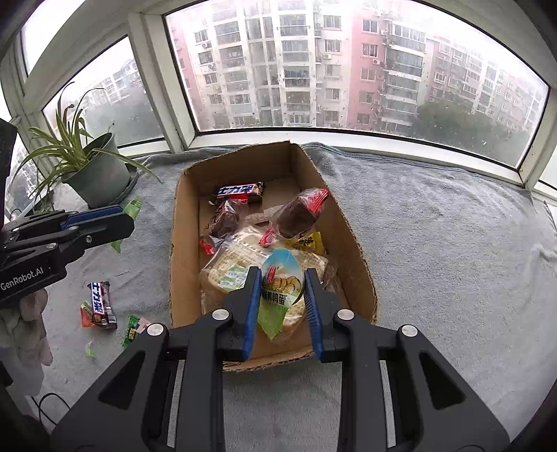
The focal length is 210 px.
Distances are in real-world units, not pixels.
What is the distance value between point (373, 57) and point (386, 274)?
0.327 meters

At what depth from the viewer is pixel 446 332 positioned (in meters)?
0.162

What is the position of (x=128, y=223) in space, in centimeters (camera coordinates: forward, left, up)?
(12.5, 10.7, -0.2)

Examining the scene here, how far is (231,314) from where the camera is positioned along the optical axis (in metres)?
0.076

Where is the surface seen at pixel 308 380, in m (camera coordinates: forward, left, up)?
(0.161, -0.027, -0.154)

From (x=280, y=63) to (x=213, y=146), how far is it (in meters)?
0.205

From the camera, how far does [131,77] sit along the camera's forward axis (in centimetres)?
30.2

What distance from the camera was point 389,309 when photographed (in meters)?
0.195

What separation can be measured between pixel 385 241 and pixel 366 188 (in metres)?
0.093

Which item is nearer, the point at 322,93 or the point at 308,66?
the point at 308,66

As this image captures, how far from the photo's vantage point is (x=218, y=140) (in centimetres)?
39.9

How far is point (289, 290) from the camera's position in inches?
3.95

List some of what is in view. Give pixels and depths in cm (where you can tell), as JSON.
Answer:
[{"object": "flat cracker pack", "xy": [233, 264], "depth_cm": 20.4}, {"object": "grey cloth", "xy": [435, 243], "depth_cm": 23.3}, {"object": "chocolate bar", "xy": [101, 304]}, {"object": "round egg snack pack", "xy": [281, 285], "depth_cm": 10.2}]

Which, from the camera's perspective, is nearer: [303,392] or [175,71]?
[303,392]

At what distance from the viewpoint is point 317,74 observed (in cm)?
29.6

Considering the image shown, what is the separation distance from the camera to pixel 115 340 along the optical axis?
0.608ft

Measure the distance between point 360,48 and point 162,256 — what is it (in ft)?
1.420

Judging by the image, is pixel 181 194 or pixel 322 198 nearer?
pixel 322 198
